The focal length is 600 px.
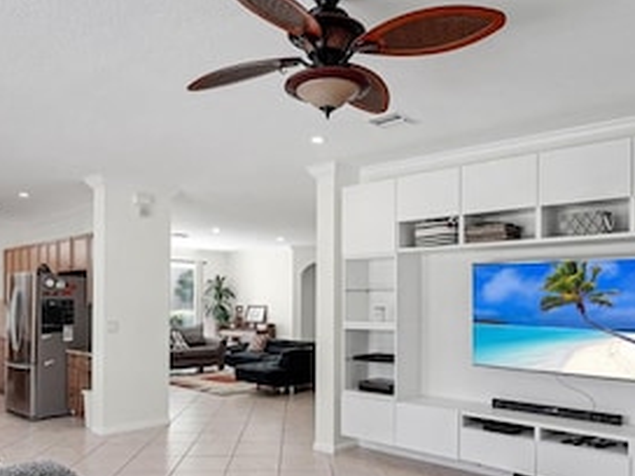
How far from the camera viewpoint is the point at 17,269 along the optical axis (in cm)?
851

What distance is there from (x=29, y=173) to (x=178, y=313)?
7678mm

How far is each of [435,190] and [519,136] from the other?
2.37ft

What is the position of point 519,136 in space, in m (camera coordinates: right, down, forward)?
(1.41, -0.68, 4.28)

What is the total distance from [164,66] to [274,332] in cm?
998

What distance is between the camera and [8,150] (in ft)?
15.9

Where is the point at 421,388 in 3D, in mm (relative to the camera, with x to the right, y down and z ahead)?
(873, 1279, 4900)

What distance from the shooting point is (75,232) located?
7.99 meters

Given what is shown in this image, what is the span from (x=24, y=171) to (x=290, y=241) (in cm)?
669

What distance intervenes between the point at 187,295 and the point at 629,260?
10.7 metres

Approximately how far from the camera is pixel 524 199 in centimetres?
416

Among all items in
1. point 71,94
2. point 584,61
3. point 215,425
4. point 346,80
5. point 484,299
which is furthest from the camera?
point 215,425

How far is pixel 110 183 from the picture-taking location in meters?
5.92

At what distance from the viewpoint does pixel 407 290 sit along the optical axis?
16.1 feet

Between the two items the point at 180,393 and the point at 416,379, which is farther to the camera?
the point at 180,393

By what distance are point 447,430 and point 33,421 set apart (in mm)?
4663

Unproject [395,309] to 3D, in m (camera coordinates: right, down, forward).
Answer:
(0.65, 0.61, 4.92)

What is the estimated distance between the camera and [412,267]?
4983 mm

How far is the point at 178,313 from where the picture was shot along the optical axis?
1299cm

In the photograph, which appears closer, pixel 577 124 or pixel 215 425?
pixel 577 124

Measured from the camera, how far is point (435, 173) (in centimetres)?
468

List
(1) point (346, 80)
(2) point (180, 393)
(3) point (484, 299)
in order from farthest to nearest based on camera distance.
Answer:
(2) point (180, 393), (3) point (484, 299), (1) point (346, 80)

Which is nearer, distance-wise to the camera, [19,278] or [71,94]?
[71,94]
